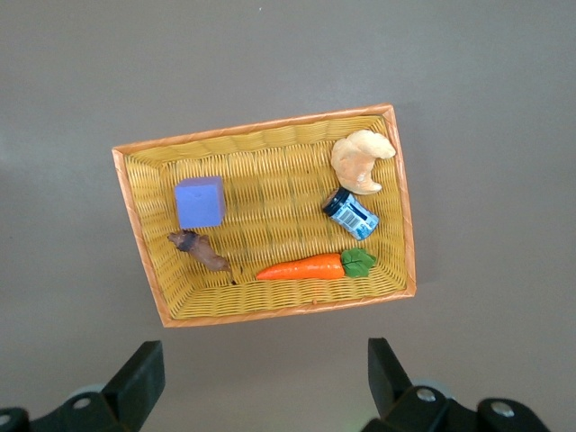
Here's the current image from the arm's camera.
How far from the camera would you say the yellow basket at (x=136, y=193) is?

49.9 cm.

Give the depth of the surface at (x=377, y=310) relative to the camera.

59.5 cm.

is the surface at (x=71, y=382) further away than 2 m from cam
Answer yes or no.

No.

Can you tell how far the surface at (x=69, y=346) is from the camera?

62.0 cm.

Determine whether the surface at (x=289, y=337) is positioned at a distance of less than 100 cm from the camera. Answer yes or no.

Yes.

